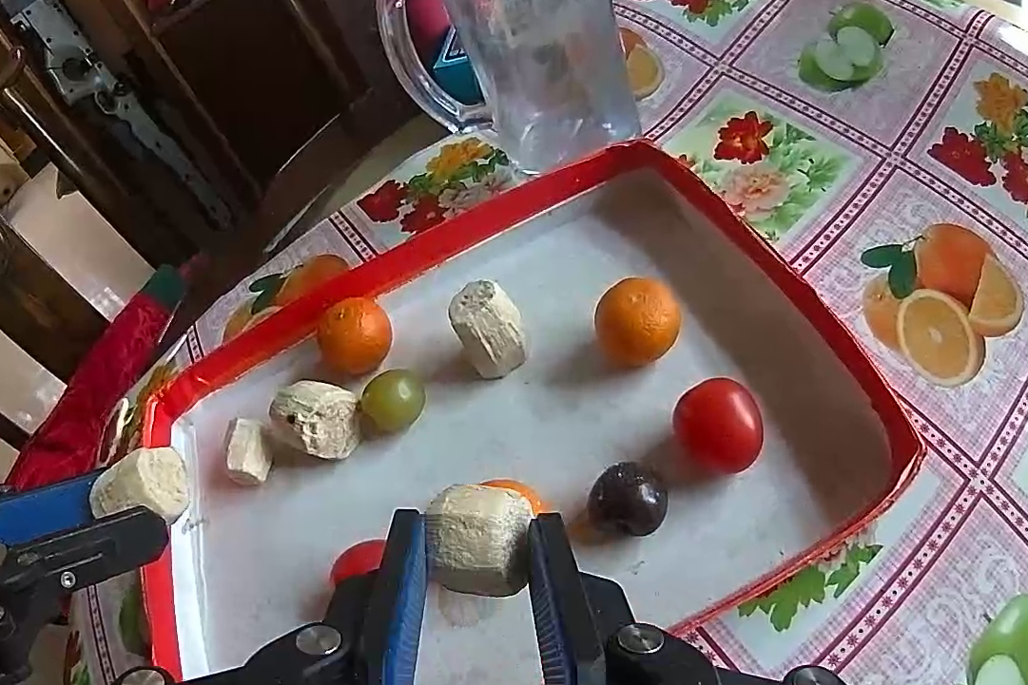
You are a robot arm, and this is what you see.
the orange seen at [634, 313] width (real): 3 cm
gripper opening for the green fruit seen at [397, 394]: 3 cm
